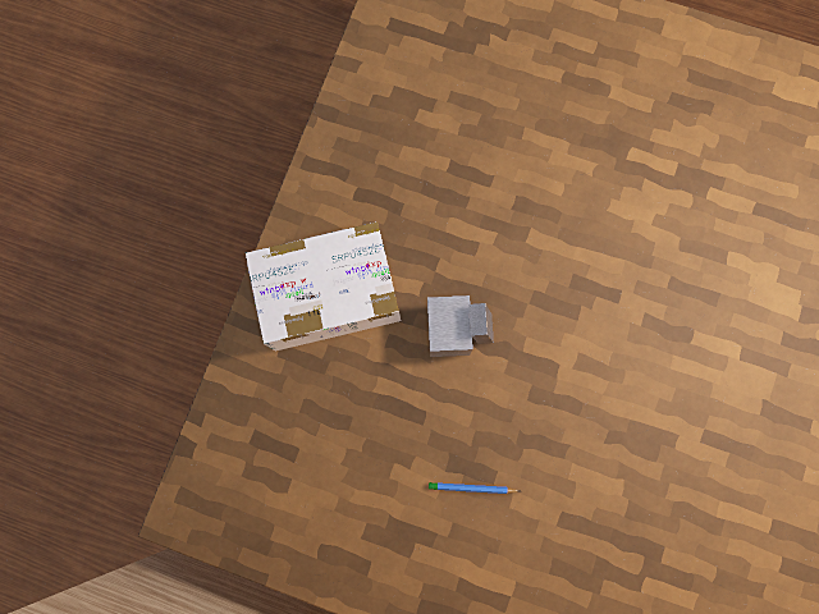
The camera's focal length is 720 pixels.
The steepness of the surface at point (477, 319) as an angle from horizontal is 11°.
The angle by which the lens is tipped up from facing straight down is 11°.
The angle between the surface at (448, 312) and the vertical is 90°.
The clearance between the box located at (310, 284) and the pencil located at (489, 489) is 9.8 inches.
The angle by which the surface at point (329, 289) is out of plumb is 90°.
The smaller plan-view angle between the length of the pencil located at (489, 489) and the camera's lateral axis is 3°.
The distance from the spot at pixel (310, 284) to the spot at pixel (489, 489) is 15.8 inches.
